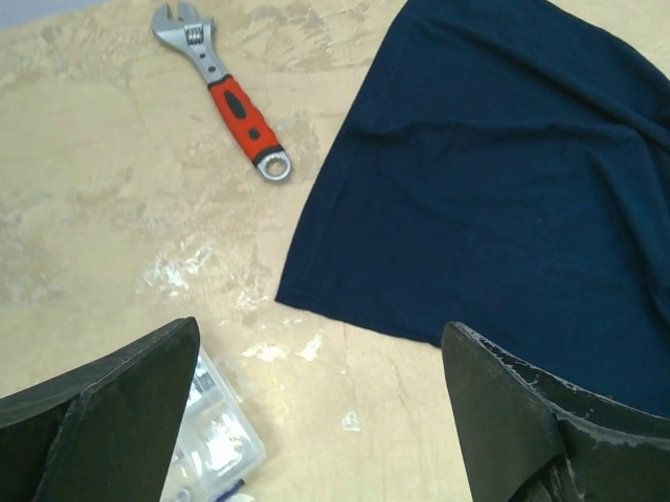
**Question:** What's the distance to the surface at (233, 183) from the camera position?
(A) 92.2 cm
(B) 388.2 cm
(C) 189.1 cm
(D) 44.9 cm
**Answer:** (D) 44.9 cm

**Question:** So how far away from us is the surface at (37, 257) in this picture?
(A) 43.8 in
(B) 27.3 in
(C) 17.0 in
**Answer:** (C) 17.0 in

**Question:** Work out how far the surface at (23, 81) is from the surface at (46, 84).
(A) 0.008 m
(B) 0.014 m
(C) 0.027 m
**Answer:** (C) 0.027 m

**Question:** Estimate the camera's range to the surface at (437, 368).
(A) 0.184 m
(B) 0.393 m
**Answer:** (B) 0.393 m

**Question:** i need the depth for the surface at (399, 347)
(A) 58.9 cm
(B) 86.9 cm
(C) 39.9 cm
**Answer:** (C) 39.9 cm

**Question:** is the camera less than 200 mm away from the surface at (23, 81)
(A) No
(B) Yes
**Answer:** (A) No

